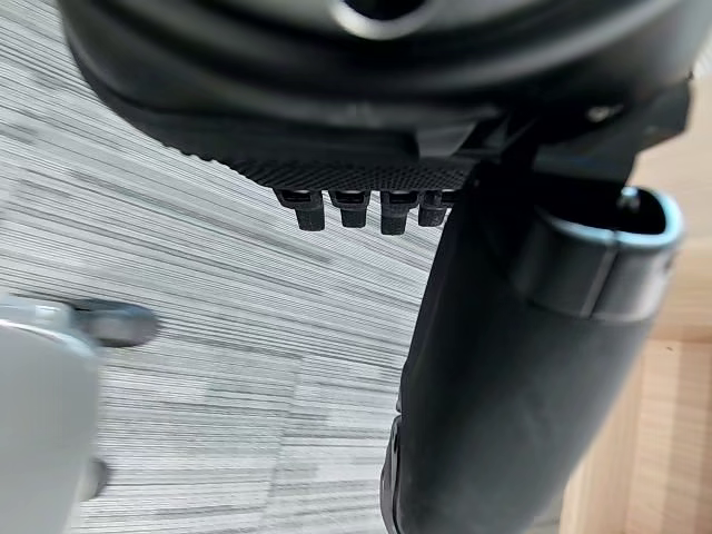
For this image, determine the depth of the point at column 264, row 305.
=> 0.620 m
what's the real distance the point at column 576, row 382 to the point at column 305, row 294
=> 0.639 m
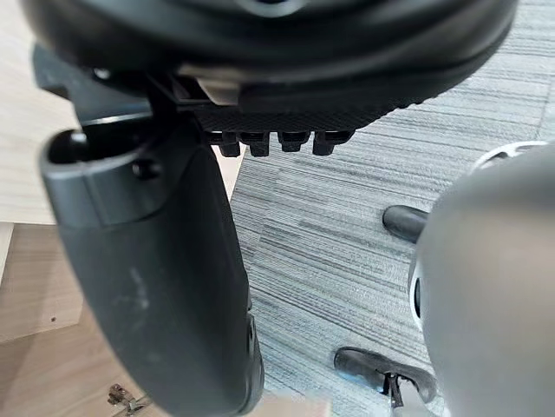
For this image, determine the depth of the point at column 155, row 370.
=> 0.068 m
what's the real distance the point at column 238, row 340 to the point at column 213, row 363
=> 0.010 m
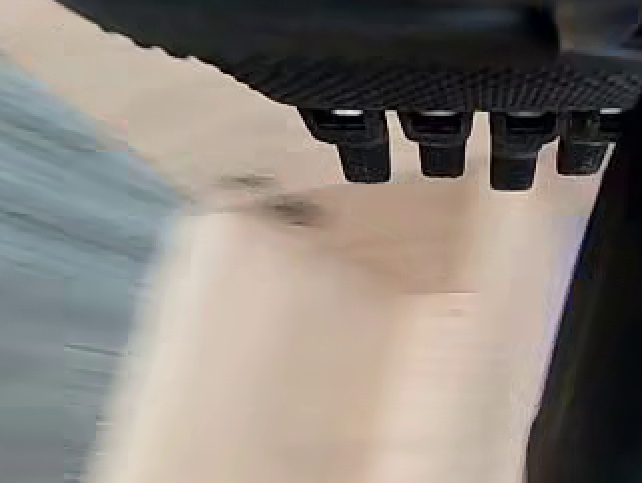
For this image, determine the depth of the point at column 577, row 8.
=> 0.048 m
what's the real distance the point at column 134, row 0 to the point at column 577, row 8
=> 0.039 m
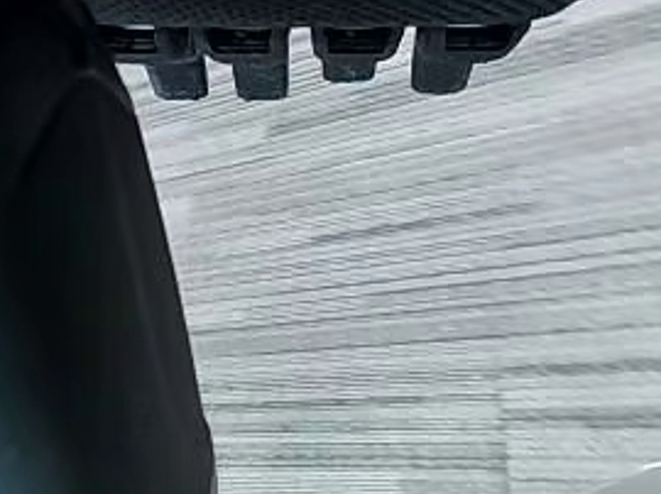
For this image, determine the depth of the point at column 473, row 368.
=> 0.606 m
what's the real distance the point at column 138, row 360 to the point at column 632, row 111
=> 0.597 m
